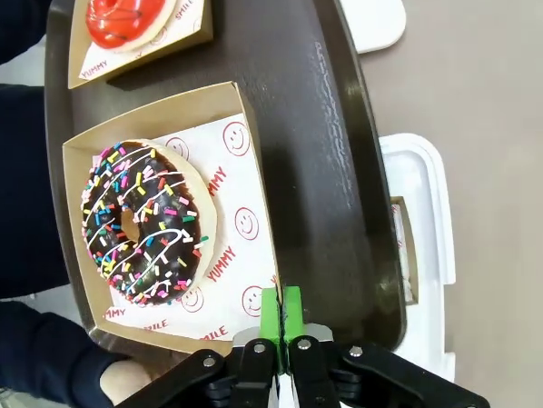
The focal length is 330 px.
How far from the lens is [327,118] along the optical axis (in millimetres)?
193

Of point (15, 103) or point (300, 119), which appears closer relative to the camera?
point (300, 119)

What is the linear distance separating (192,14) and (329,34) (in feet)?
0.311

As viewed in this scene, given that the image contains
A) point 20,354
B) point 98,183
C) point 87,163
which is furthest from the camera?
point 20,354

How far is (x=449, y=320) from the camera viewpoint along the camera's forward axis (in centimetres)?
36.4

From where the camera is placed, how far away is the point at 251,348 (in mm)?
104

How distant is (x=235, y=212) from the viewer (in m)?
0.194

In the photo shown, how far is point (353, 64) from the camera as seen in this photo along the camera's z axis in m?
0.178

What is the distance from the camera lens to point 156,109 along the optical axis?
18.7 centimetres

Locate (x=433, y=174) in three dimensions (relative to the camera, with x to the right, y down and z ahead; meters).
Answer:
(0.182, -0.033, 0.337)

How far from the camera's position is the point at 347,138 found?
19.1cm

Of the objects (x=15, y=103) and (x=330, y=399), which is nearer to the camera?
(x=330, y=399)

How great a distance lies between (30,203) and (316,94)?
0.439 meters

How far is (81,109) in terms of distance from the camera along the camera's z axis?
274 mm

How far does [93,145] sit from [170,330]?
15.3 cm

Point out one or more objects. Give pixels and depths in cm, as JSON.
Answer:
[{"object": "sprinkle donut", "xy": [147, 223], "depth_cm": 17.9}]

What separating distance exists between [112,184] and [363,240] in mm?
159

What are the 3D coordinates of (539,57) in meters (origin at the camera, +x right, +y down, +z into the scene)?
(0.342, -0.188, 0.286)
